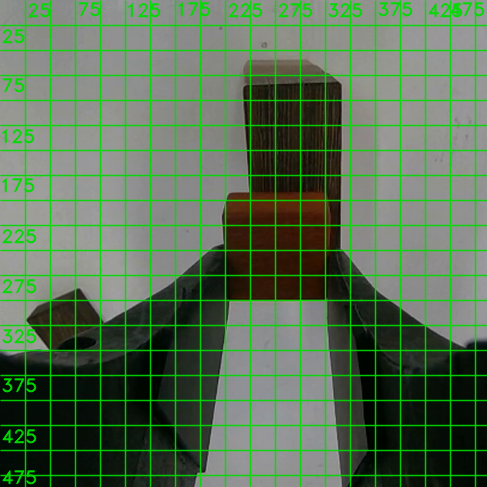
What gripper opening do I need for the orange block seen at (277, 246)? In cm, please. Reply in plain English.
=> Roughly 2.9 cm.
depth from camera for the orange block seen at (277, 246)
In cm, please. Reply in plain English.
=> Depth: 12.9 cm.
